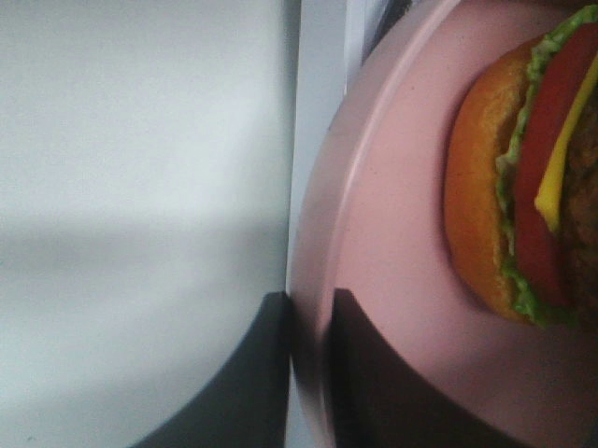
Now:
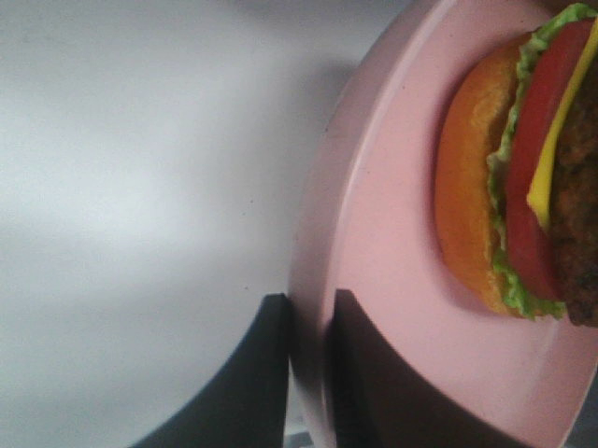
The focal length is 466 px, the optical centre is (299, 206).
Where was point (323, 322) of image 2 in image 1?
moved
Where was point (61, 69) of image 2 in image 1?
out of view
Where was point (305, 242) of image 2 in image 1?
moved
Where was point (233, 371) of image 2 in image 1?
on the gripper
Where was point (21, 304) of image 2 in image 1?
out of view
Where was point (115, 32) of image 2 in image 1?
out of view
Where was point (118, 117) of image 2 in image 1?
out of view
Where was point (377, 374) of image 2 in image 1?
on the gripper
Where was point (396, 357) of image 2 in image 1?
on the gripper
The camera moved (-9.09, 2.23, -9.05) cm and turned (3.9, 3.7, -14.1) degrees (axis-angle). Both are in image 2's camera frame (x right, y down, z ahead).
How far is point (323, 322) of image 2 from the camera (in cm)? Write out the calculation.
Match in image 1: it moved, so can't triangulate
Depth ~ 10.0 cm
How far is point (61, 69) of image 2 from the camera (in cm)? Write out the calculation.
Match in image 1: out of view, so can't triangulate
Depth ~ 17.3 cm
